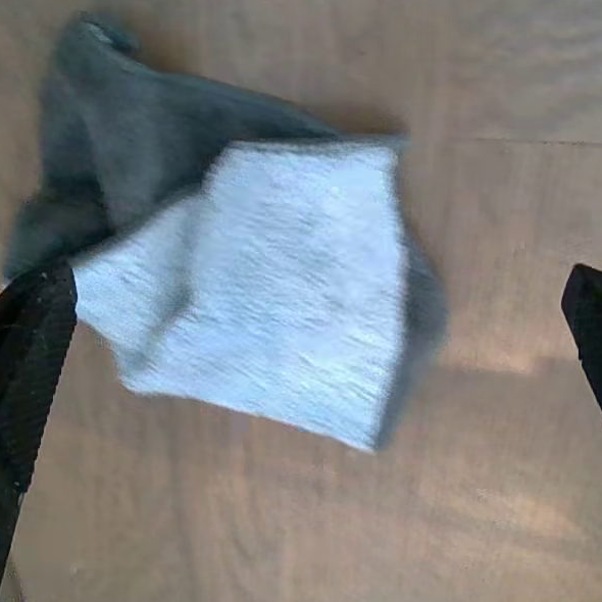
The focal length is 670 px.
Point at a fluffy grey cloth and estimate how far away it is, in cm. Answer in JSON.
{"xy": [212, 208], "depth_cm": 25.1}
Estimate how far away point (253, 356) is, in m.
0.286
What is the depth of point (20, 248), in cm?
29.9
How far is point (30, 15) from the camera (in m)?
0.252
